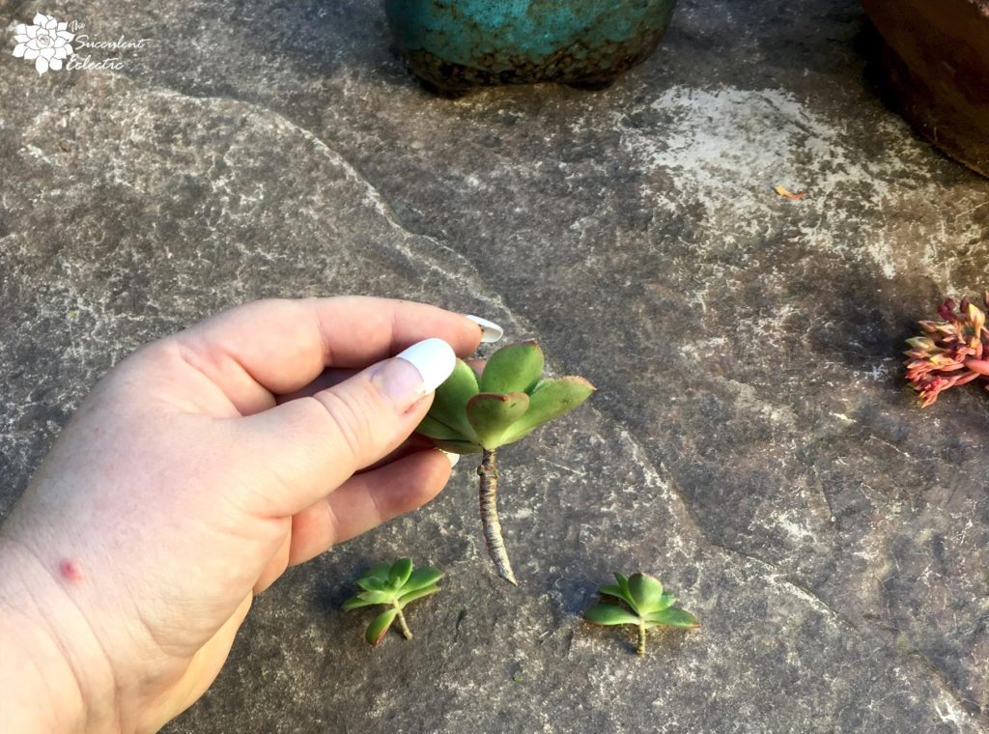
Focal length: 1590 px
Depth to point (x=715, y=344), please. [centimeters] Round it.
Approx. 53cm.
Where along the depth axis is the bare succulent stem at (x=493, y=517), counting from the camera, in centimeters? Round it.
Approx. 44cm.
Range to the small succulent cutting at (x=497, y=420), in centimeters? Round it.
Approx. 41cm.
How far apart, point to point, are point (x=551, y=452) and the small succulent cutting at (x=497, y=420), in centimeters? Round it.
Approx. 10cm.
the depth at point (x=551, y=452), in centimeters? Round it.
Approx. 50cm.
Say the depth of point (x=850, y=283). [centimeters] Round it.
Approx. 54cm.
Straight-line distance, point (x=850, y=283) to the bare succulent stem at (x=493, y=517), in centimeters? Round it.
Approx. 17cm.
